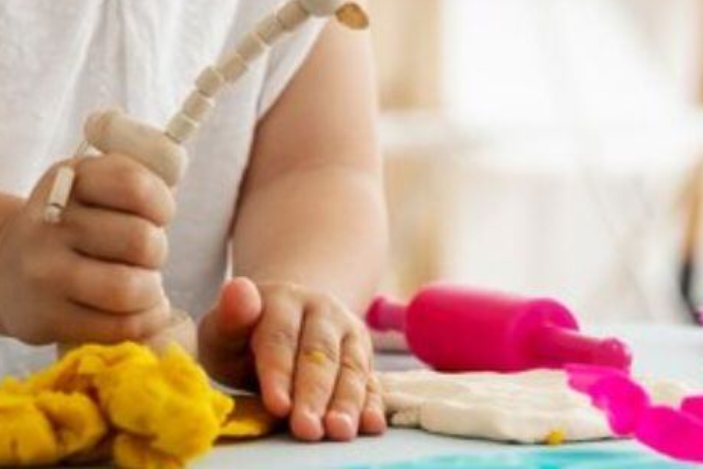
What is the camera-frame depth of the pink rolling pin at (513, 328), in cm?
85.0
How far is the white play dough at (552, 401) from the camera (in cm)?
72.5
